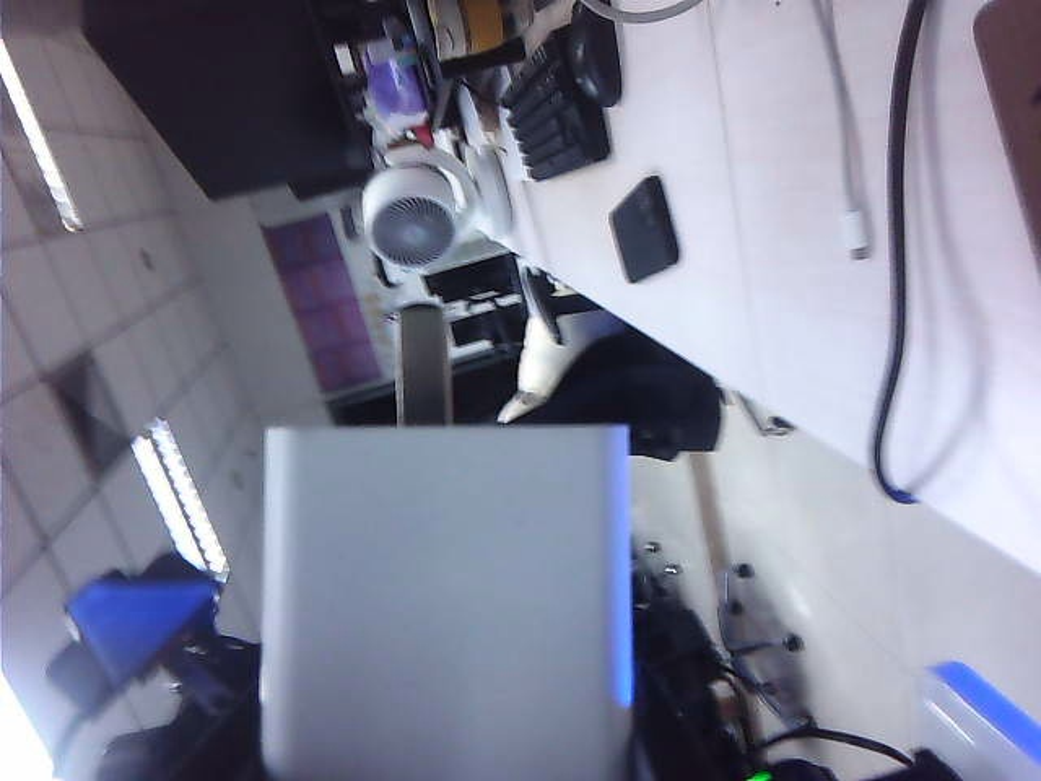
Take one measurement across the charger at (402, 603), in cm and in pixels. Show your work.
Actual size ≈ 4.2 cm
Endpoints: (262, 603), (630, 603)
Apparent size = 630 - 262 = 368 px
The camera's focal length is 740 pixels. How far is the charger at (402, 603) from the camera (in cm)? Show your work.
Depth = focal length * actual size / apparent size = 740 * 4.2 / 368 = 8.4 cm
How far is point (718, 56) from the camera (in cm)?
50.2
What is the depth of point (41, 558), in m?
3.10
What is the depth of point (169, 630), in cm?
26.9
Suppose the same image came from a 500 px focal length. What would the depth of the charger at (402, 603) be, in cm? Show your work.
Depth = focal length * actual size / apparent size = 500 * 4.2 / 368 = 5.7 cm
